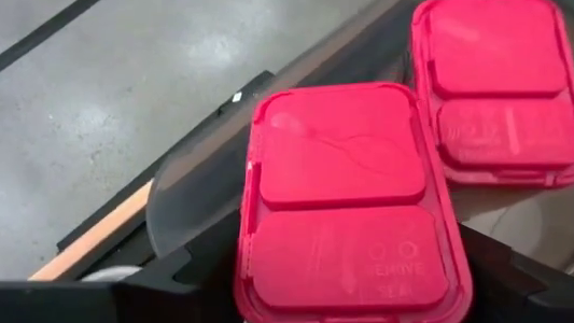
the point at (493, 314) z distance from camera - 6.4 cm.
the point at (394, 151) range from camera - 8.2 cm.
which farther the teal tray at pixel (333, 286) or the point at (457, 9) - Not in frame.
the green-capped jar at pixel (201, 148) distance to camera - Not in view.
